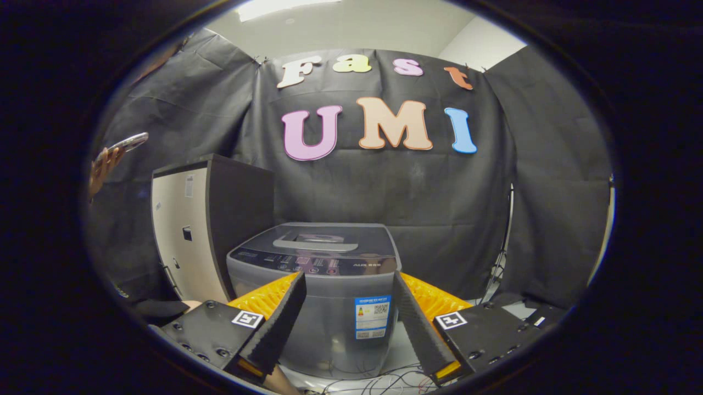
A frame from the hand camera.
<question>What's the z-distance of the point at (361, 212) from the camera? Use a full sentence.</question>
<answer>In this image, the depth of the point at (361, 212) is roughly 76.2 cm.</answer>
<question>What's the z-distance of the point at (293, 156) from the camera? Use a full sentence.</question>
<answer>In this image, the depth of the point at (293, 156) is roughly 76.0 cm.</answer>
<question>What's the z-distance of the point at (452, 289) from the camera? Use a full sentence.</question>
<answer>In this image, the depth of the point at (452, 289) is roughly 76.8 cm.</answer>
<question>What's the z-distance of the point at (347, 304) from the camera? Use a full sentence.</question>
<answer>In this image, the depth of the point at (347, 304) is roughly 27.8 cm.</answer>
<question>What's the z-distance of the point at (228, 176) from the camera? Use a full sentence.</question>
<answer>In this image, the depth of the point at (228, 176) is roughly 33.4 cm.</answer>
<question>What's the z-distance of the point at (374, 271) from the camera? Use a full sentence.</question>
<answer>In this image, the depth of the point at (374, 271) is roughly 30.2 cm.</answer>
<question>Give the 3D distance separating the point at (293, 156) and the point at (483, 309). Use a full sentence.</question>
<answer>The straight-line distance between the point at (293, 156) and the point at (483, 309) is 84.6 cm.</answer>
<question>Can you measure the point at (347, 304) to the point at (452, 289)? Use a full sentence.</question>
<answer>Measured in 3D, the distance from the point at (347, 304) to the point at (452, 289) is 79.3 cm.</answer>
